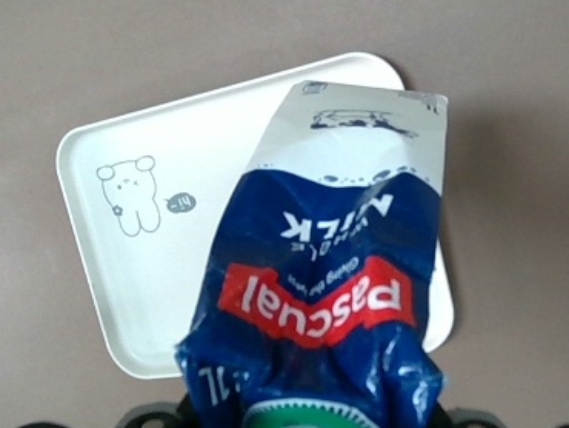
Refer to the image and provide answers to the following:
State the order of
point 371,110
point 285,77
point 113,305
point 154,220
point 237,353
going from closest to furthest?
point 237,353 → point 371,110 → point 285,77 → point 154,220 → point 113,305

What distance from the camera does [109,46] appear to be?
1.621ft

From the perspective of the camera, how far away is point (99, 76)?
1.656ft

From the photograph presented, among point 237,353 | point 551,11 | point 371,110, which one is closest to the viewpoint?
point 237,353

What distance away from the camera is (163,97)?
484 millimetres

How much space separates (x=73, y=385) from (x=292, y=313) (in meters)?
0.513

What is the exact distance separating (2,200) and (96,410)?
21.2cm

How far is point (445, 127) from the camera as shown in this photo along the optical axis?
215 millimetres

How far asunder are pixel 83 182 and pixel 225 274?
0.420 metres

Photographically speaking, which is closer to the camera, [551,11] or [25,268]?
[551,11]

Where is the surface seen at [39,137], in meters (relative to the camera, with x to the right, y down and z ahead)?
(-0.213, -0.068, 0.546)

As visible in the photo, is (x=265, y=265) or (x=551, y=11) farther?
(x=551, y=11)

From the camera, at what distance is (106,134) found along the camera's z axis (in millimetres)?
513

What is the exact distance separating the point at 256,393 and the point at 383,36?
325 millimetres

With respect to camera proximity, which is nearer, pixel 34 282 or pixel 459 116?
pixel 459 116

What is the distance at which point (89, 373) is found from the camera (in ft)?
1.914

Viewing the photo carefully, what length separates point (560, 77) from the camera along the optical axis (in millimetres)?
359

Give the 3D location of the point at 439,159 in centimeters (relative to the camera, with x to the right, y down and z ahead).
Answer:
(5.1, -1.8, 19.2)

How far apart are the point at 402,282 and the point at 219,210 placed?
0.357 metres

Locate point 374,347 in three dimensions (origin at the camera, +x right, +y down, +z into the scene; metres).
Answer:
(0.019, 0.028, 0.125)

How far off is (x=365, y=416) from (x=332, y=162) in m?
0.089

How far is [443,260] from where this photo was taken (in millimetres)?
420

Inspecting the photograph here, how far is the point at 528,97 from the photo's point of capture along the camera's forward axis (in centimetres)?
37.0
